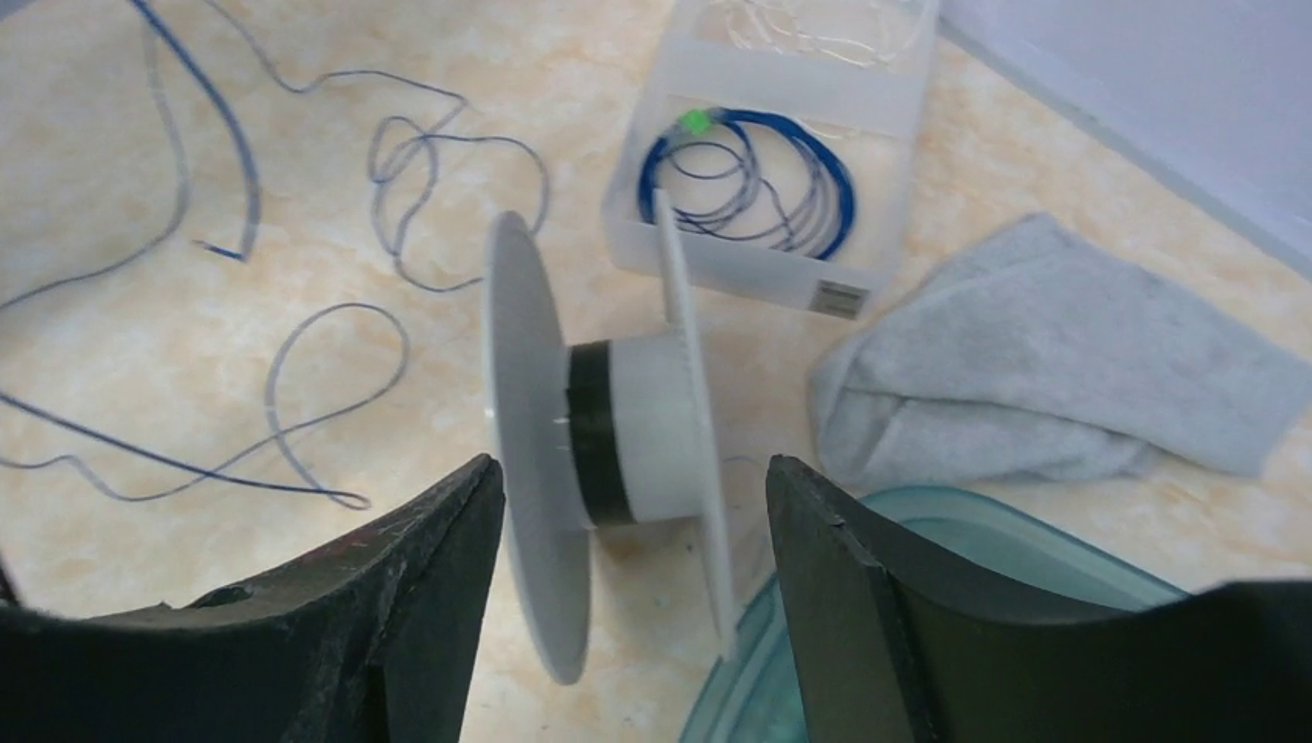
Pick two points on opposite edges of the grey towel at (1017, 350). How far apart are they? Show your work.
Actual size ≈ 26.7 cm
Opposite edges: (829, 357), (1267, 341)
Apparent size = sqrt((1267 - 829)^2 + (357 - 341)^2) = 438 px
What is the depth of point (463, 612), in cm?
11.6
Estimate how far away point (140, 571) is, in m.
0.385
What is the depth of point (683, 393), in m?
0.259
